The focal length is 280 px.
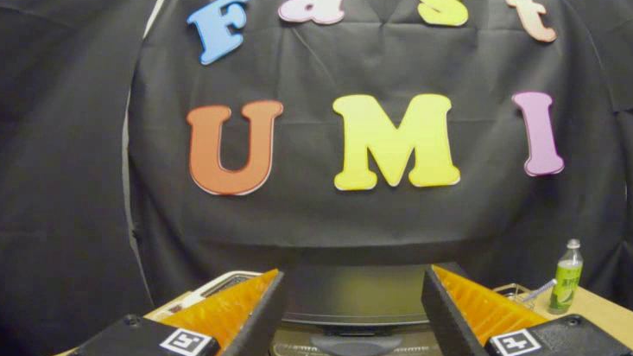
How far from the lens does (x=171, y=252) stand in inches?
31.04

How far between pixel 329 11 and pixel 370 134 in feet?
1.747

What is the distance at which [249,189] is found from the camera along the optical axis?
745mm

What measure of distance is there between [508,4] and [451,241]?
1054mm

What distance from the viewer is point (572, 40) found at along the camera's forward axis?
618mm

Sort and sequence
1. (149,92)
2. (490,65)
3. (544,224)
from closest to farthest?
(544,224) < (490,65) < (149,92)

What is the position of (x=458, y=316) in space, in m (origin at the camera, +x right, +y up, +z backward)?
(0.052, -0.062, -0.086)

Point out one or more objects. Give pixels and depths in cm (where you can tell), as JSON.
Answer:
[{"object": "toaster oven", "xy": [357, 333], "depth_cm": 27.8}, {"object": "small bottle", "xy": [566, 276], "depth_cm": 36.2}, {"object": "pale tray", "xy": [221, 284]}]

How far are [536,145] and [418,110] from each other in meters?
0.382

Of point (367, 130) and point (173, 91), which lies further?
point (173, 91)

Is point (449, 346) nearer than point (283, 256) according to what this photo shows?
Yes

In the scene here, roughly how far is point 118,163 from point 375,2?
3.500 feet

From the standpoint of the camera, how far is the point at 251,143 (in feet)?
2.532

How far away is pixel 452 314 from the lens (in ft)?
0.289

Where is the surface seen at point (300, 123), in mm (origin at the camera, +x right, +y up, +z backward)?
(-45, 170, -767)

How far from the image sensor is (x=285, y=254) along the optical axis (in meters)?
0.699

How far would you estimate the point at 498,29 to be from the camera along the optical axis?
71.4cm

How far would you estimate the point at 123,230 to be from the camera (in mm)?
751
